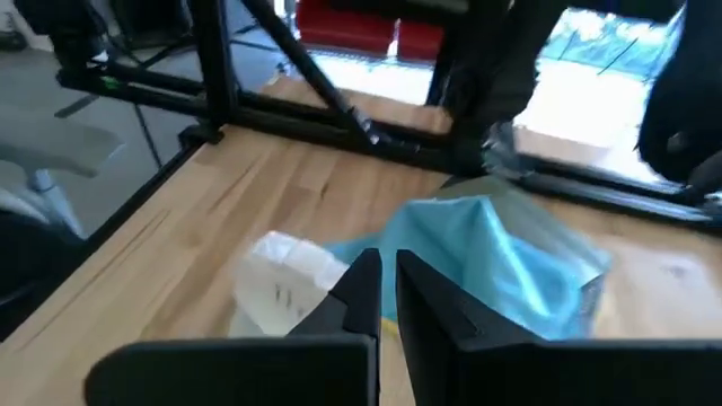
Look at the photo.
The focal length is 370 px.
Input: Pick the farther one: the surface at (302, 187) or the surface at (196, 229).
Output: Farther: the surface at (302, 187)
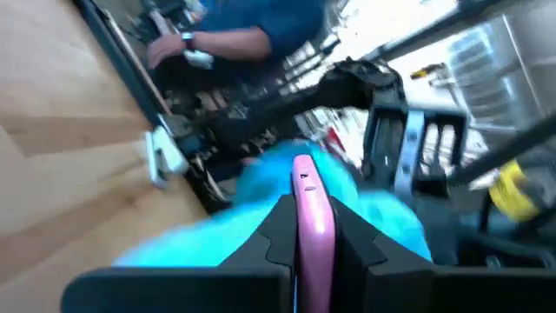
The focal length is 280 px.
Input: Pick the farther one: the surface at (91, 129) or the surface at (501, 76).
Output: Farther: the surface at (501, 76)
